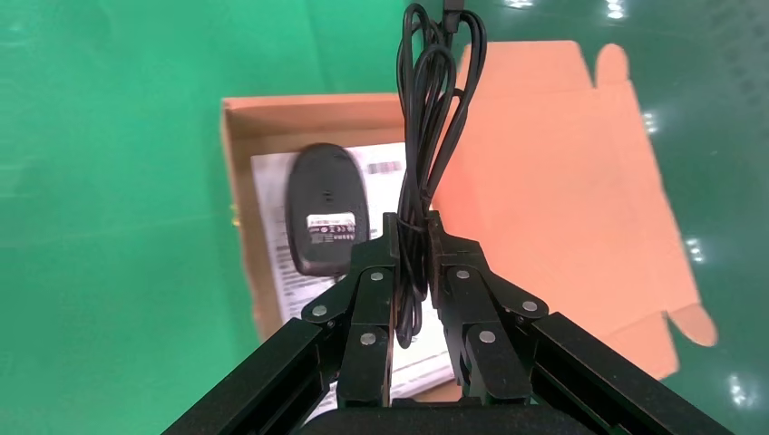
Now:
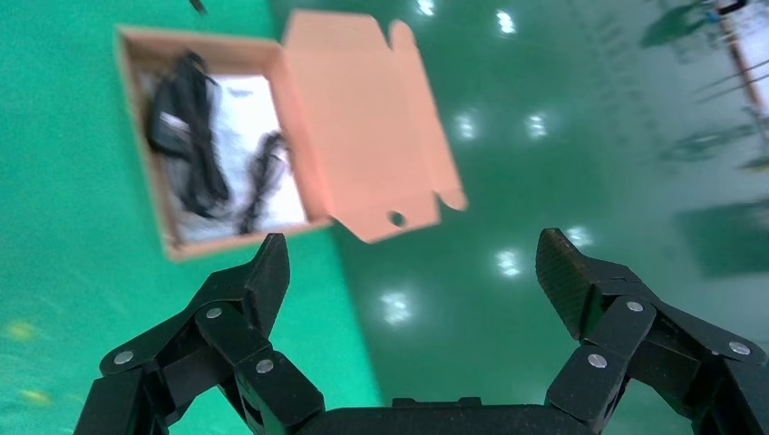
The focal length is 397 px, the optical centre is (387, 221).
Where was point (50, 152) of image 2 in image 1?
[226, 355]
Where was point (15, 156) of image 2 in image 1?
[187, 369]
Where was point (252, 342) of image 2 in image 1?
on the gripper
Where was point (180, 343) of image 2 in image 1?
on the gripper
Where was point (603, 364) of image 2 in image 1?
on the gripper
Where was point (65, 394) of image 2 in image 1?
out of view
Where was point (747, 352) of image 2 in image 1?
on the gripper
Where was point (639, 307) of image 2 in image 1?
on the gripper
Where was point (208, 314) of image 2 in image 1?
on the gripper
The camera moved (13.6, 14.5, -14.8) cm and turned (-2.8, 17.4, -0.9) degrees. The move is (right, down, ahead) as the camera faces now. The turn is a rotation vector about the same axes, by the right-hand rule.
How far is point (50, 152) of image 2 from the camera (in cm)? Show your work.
Same point in image 1: (226, 355)
Lens distortion: small
With the camera's turn undone = (226, 355) rotated by (2.8, -17.4, 0.9) degrees = (62, 354)
Shift in y = 354 − 152 = 202 px
Pixels from centre = 354 − 221 = 133 px
Depth = (focal length × move down − pixels from centre × move ahead) / shift = (397 × 14.5 − 133 × (-14.8)) / 202 = (5756.5 − (-1968.4)) / 202 = 7724.9 / 202 = 38.2 cm
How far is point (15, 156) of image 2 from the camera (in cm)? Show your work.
Same point in image 1: (187, 369)
Lens distortion: small
With the camera's turn undone = (187, 369) rotated by (2.8, -17.4, 0.9) degrees = (5, 375)
Shift in y = 375 − 156 = 219 px
Pixels from centre = 375 − 221 = 154 px
Depth = (focal length × move down − pixels from centre × move ahead) / shift = (397 × 14.5 − 154 × (-14.8)) / 219 = (5756.5 − (-2279.2)) / 219 = 8035.7 / 219 = 36.7 cm
